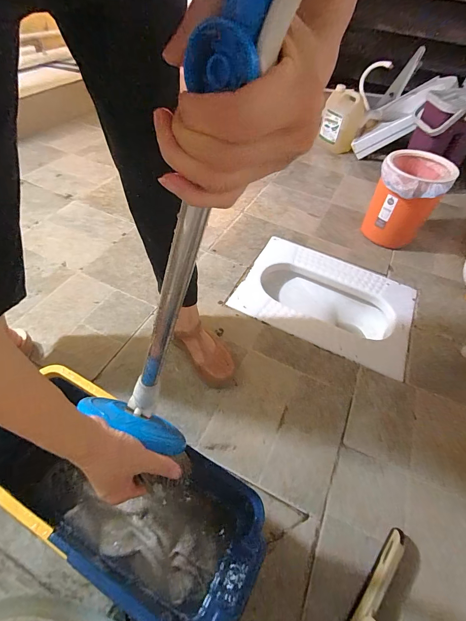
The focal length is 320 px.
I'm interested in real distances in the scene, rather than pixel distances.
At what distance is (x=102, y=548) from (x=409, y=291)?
1082mm

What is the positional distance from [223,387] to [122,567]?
1.275ft

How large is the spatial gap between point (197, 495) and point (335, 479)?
0.30 m

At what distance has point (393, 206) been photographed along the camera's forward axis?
1.09 metres

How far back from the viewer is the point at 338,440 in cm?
74.4

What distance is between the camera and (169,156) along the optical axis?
187mm

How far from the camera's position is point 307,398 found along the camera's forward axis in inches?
31.55

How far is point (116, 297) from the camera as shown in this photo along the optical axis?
0.96 m

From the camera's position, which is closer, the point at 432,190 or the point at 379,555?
the point at 379,555

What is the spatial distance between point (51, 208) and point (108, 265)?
34.6 centimetres

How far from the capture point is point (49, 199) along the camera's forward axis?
116.5cm

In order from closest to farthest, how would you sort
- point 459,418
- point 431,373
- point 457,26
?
point 459,418
point 431,373
point 457,26

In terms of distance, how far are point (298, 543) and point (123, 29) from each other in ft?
3.02

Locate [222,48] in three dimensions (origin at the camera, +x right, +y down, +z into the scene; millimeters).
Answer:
(-5, -127, 154)

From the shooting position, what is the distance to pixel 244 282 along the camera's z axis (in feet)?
3.44

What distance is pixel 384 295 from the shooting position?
1058 millimetres

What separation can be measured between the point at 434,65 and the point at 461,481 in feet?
6.74

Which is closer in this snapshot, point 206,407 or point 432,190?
point 206,407

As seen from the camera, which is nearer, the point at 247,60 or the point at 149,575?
the point at 247,60

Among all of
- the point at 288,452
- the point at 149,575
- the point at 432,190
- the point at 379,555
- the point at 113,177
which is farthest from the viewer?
the point at 113,177

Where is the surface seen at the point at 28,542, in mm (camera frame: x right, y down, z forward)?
(-358, 407, 565)

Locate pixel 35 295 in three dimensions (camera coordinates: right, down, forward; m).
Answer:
(-0.576, -0.045, 0.929)

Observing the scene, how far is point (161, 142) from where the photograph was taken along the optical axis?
186mm
